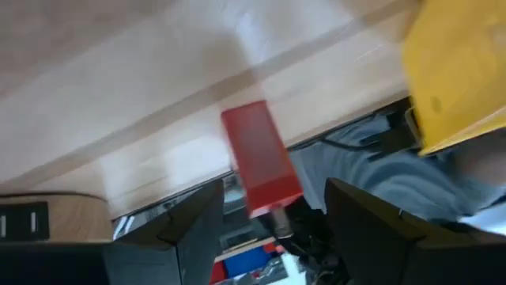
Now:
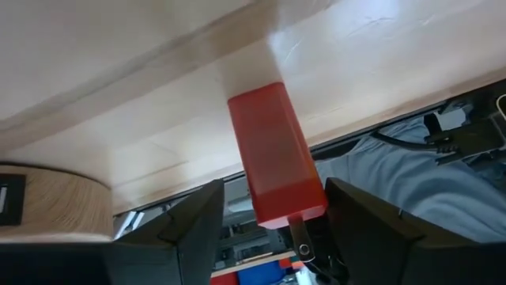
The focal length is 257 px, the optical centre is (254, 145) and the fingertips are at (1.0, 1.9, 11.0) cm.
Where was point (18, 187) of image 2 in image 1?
[43, 211]
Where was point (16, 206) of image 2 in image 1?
[45, 225]
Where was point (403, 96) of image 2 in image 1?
[342, 110]
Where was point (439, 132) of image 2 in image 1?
[370, 136]
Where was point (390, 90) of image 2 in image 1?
[333, 106]
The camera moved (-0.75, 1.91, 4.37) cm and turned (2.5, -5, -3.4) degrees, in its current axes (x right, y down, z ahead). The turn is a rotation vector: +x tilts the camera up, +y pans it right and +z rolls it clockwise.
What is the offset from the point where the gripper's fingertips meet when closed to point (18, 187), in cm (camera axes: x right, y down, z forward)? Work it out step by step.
Same point in image 1: (43, 211)
Lens distortion: small
With the camera's turn undone = (43, 211) rotated by (-2.5, 5, 3.4) degrees = (73, 207)
Shift in x = 73 - 18 = 55 px
Pixels from centre = 73 - 254 = -181 px
Depth = (focal length * move right - pixels from centre * move ahead) / shift = (257 * (-0.75) - (-181) * 4.37) / 55 = (-192.75 - (-790.97)) / 55 = 598.22 / 55 = 10.9 cm
Right of the camera ~ -10.2 cm
Down from the camera ~ 1.8 cm
From the fingertips = (right, down, depth) - fingertips = (-10.2, 1.8, 10.9) - (1.0, 1.9, 11.0) = (-11.2, -0.1, -0.1) cm
Would the fingertips close on that exact spot? no
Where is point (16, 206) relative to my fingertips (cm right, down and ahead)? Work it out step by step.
Same point in image 1: (45, 225)
Lens distortion: small
With the camera's turn undone = (45, 225) rotated by (-2.5, 5, 3.4) degrees = (73, 221)
Shift in x = 73 - 16 = 57 px
Pixels from centre = 73 - 254 = -181 px
Depth = (focal length * move right - pixels from centre * move ahead) / shift = (257 * (-0.75) - (-181) * 4.37) / 57 = (-192.75 - (-790.97)) / 57 = 598.22 / 57 = 10.5 cm
Right of the camera ~ -9.9 cm
Down from the camera ~ 2.5 cm
From the fingertips = (right, down, depth) - fingertips = (-9.9, 2.5, 10.5) - (1.0, 1.9, 11.0) = (-10.9, 0.6, -0.5) cm
Would the fingertips close on that exact spot? no
